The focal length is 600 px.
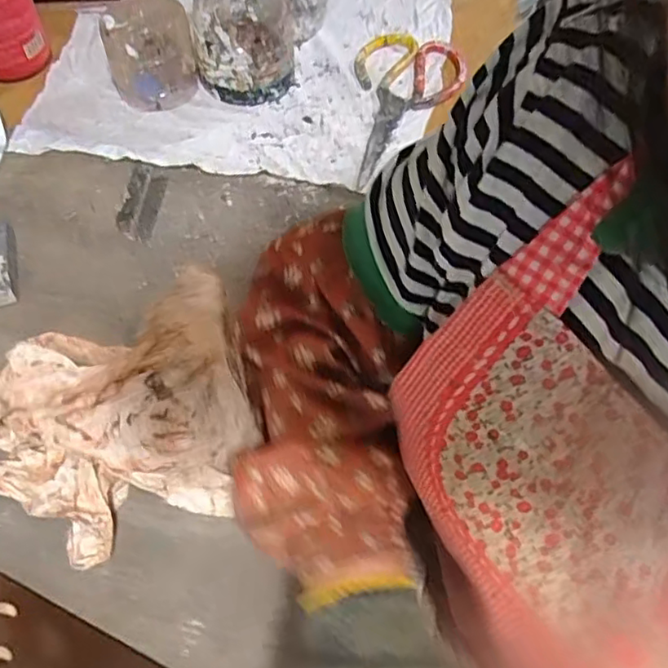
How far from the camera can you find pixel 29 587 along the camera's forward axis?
379 mm

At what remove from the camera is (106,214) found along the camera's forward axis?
540mm

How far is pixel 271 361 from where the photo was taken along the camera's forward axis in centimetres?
33.8

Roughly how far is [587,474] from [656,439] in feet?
0.10

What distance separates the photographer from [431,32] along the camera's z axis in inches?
28.55

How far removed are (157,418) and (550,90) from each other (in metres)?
0.27

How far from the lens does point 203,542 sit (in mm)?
404

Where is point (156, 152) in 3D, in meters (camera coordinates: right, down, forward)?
(-0.177, -0.180, 0.583)

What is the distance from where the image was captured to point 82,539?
38.4 cm

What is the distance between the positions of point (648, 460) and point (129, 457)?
280mm

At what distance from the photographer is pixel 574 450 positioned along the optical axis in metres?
0.24

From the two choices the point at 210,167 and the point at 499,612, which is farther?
the point at 210,167

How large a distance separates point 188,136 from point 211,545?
1.332 ft

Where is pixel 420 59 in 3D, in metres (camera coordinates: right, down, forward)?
(0.097, -0.311, 0.691)

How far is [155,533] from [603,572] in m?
0.28

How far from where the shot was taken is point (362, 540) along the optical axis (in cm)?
30.0

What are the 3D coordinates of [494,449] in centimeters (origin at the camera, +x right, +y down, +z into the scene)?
(6.7, 4.9, 26.0)

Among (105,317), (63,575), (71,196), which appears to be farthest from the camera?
(71,196)

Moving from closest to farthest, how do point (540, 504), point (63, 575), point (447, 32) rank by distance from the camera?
point (540, 504), point (63, 575), point (447, 32)

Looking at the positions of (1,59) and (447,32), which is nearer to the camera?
(1,59)

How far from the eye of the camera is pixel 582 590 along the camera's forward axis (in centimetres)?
24.0

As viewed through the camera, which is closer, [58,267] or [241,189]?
[58,267]

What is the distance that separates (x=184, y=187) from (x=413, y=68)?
0.30 m
